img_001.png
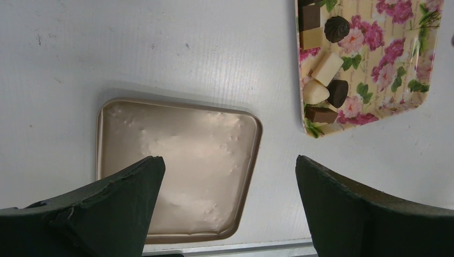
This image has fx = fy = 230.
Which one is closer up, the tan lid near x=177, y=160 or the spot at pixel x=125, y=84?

spot at pixel x=125, y=84

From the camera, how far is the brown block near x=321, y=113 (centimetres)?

29.4

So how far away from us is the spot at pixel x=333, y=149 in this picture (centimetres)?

34.9

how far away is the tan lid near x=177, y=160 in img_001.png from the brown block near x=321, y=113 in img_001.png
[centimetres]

18.9

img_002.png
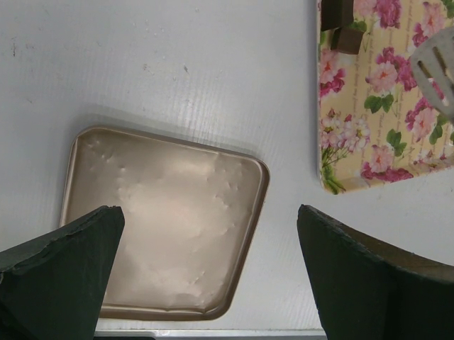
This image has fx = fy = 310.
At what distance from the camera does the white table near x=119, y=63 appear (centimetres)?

25.0

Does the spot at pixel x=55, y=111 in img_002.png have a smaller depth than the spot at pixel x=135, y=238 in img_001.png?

no

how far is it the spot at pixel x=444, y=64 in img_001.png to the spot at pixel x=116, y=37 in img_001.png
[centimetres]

46.0

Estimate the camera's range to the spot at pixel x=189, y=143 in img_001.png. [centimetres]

27.8

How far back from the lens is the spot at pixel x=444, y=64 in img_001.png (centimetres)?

35.4

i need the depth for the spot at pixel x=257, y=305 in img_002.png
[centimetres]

36.4

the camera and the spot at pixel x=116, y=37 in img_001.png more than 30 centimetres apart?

no

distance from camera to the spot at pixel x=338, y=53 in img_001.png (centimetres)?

29.1

